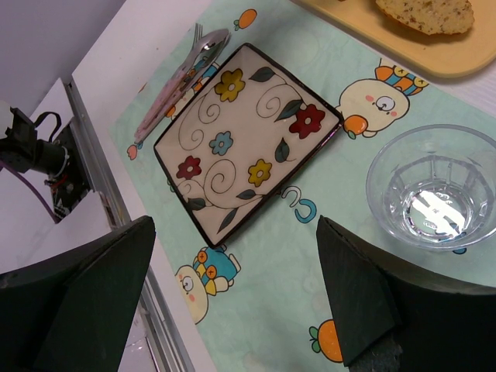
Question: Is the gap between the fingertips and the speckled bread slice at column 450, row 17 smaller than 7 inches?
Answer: No

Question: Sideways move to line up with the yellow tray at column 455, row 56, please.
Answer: 8.0 inches to the right

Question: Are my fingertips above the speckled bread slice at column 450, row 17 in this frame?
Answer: No

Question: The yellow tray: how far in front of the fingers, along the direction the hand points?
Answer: 8.0 inches

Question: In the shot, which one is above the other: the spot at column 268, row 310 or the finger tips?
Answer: The finger tips

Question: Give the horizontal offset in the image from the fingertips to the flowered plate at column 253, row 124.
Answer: 0.5 inches to the right

